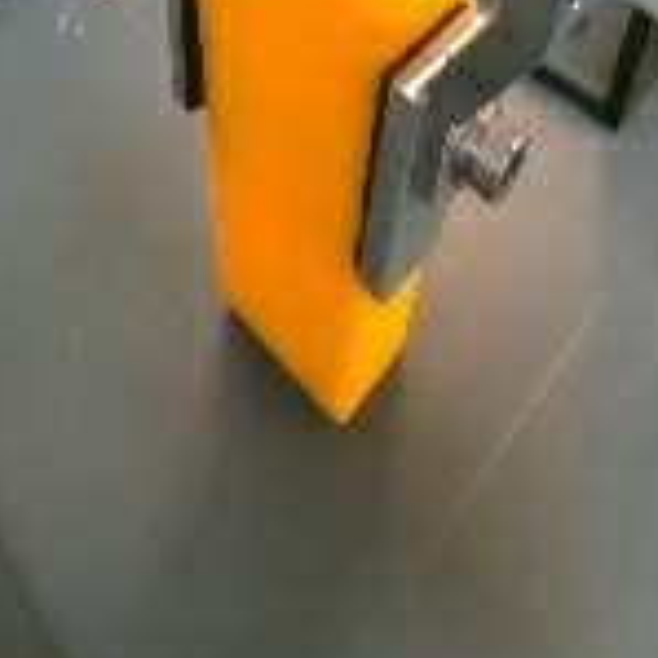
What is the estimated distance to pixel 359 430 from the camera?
0.617 ft

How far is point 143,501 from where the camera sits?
0.583 feet

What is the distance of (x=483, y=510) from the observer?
179mm

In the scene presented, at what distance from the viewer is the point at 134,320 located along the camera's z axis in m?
0.20

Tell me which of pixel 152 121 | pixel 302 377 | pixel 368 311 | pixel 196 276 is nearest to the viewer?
pixel 368 311

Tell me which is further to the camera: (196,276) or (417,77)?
(196,276)

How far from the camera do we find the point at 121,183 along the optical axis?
0.23 m

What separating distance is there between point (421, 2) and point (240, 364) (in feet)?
0.35

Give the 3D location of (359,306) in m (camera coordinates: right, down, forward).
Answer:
(0.006, -0.004, 0.154)

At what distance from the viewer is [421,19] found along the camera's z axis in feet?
0.36

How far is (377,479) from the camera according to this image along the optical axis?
18.2 centimetres

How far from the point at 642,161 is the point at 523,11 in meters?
0.16

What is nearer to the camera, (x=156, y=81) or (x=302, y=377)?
(x=302, y=377)

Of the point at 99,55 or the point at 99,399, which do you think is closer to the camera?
the point at 99,399

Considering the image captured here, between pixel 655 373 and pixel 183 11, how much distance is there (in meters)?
0.14

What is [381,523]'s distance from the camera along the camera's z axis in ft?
0.58

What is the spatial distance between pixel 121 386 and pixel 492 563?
0.342 ft

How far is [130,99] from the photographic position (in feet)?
0.81

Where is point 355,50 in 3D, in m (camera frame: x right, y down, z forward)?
(0.004, -0.034, 0.111)

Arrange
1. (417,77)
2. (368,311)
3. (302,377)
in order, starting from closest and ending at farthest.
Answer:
(417,77), (368,311), (302,377)

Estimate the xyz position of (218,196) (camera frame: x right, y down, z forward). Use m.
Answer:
(-0.028, -0.025, 0.170)

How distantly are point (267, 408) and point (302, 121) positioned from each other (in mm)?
77

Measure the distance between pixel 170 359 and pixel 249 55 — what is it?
0.283ft
